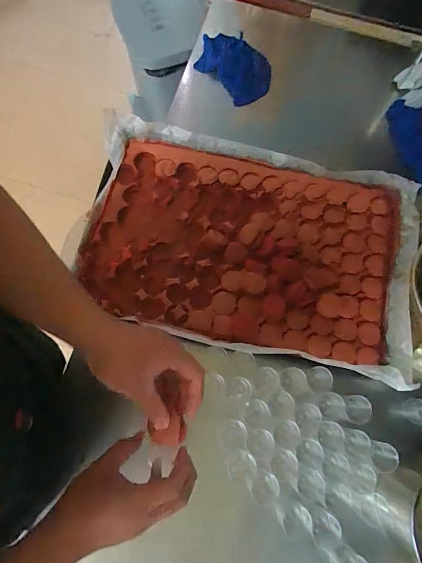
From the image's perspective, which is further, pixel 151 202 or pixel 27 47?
pixel 27 47

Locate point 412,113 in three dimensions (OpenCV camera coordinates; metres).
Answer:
(0.453, -0.377, 0.815)

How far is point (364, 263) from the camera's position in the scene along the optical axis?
684mm

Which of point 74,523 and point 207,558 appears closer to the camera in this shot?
point 74,523

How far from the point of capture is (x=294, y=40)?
0.97 metres

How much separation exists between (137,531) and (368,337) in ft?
1.57

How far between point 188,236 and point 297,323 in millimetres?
260

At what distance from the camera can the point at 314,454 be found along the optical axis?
2.026ft

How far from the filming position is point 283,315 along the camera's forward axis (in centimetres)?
64.9

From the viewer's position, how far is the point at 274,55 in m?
1.03

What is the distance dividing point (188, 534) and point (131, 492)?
0.973 feet

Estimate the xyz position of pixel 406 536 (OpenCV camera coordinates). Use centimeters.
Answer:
(29.4, 38.2, 54.4)

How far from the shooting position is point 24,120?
1703 millimetres

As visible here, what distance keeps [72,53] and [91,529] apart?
6.367ft

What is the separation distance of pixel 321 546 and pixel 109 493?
40.0 cm

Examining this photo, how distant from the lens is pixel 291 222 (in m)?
0.70

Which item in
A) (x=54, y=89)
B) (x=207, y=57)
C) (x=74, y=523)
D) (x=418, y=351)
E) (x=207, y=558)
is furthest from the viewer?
(x=54, y=89)

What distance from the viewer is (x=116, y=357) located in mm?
372

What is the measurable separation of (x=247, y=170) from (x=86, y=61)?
4.669ft

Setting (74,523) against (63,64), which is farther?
(63,64)

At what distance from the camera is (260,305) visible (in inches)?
25.71

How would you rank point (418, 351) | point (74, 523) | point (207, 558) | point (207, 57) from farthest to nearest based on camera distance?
point (207, 57) → point (418, 351) → point (207, 558) → point (74, 523)

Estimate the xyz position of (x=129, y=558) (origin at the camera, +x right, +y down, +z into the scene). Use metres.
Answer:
(-0.129, 0.437, 0.571)
